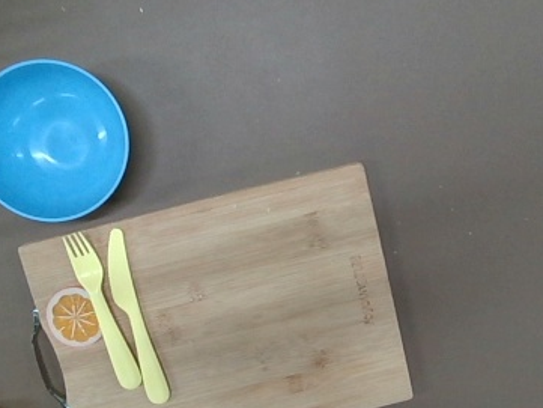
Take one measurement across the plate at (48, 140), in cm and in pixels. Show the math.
Physical size ≈ 13.3 cm
Edges: (48, 59), (48, 220)
Apparent size = 220 - 59 = 161 px
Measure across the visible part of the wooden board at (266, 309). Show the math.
Physical size ≈ 32.0 cm
Edges: (57, 358), (387, 281)
Apparent size = sqrt((387 - 57)^2 + (358 - 281)^2) = 339 px
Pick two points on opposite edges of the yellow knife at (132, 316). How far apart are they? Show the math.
Physical size ≈ 16.2 cm
Edges: (110, 240), (159, 403)
Apparent size = sqrt((159 - 110)^2 + (403 - 240)^2) = 170 px
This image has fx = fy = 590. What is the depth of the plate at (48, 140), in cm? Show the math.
Depth = focal length * physical size / apparent size = 590 * 13.3 / 161 = 48.7 cm
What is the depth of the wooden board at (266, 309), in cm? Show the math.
Depth = focal length * physical size / apparent size = 590 * 32.0 / 339 = 55.7 cm
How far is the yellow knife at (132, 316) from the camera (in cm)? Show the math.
Depth = focal length * physical size / apparent size = 590 * 16.2 / 170 = 56.2 cm
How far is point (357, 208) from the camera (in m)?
0.536
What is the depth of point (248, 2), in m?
0.519
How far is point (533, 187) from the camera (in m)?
0.549
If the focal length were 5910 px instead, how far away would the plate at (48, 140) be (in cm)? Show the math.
Depth = focal length * physical size / apparent size = 5910 * 13.3 / 161 = 488.2 cm
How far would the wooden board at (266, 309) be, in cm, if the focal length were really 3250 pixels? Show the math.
Depth = focal length * physical size / apparent size = 3250 * 32.0 / 339 = 306.8 cm
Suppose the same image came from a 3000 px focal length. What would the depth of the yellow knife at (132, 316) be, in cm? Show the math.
Depth = focal length * physical size / apparent size = 3000 * 16.2 / 170 = 285.9 cm
